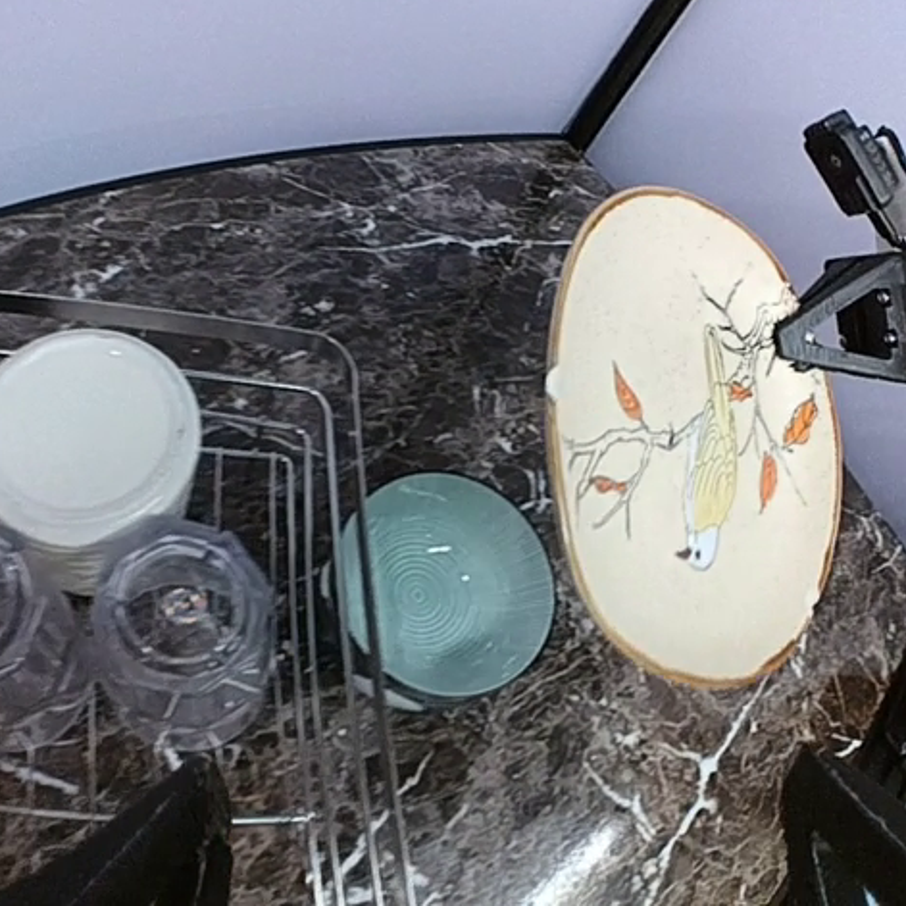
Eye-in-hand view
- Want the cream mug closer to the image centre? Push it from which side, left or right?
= left
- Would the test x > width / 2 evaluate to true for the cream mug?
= no
